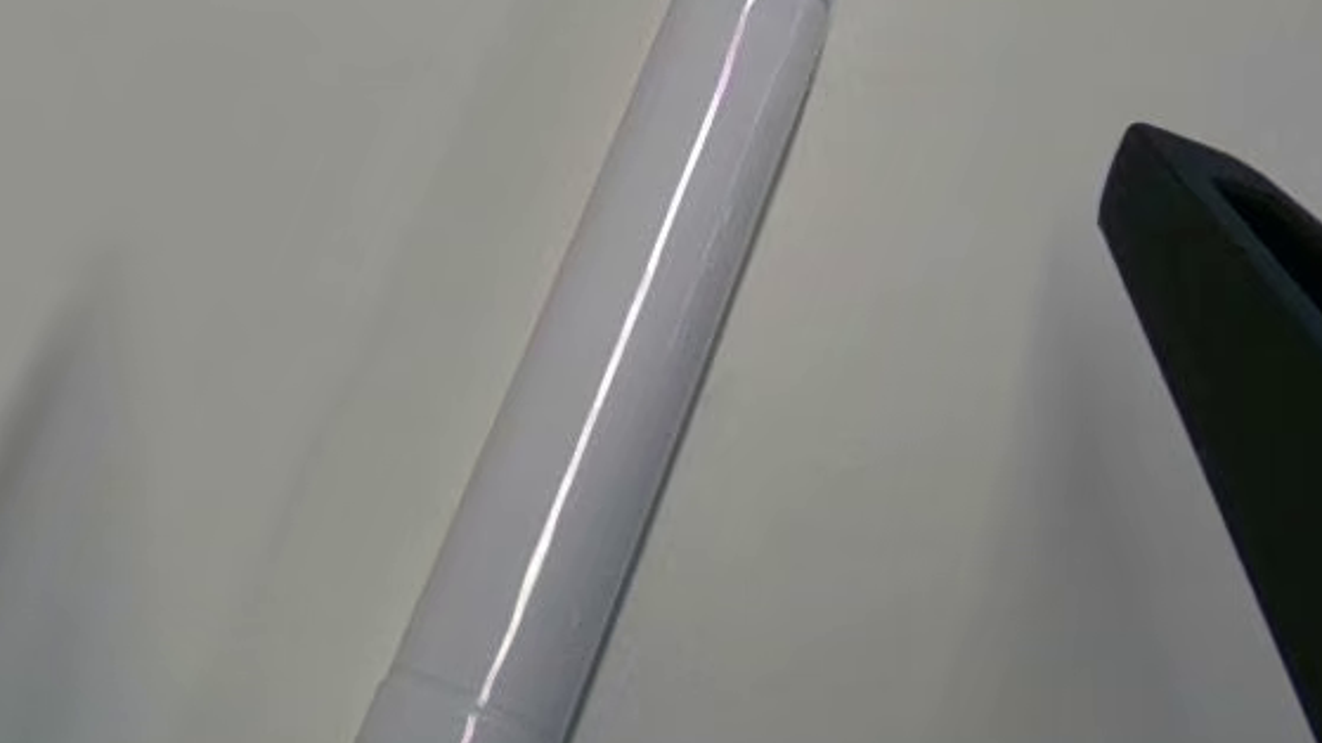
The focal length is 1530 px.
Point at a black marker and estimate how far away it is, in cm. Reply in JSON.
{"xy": [625, 365], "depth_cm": 15.6}
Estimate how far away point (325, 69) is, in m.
0.18
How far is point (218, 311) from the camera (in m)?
0.17
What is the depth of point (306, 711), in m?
0.15
